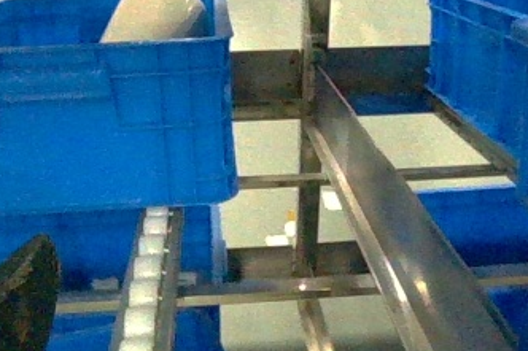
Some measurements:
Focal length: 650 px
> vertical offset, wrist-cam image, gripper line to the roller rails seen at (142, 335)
11.7 inches down
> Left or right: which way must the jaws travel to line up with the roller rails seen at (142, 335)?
left
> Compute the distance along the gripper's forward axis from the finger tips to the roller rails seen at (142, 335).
9.4 inches
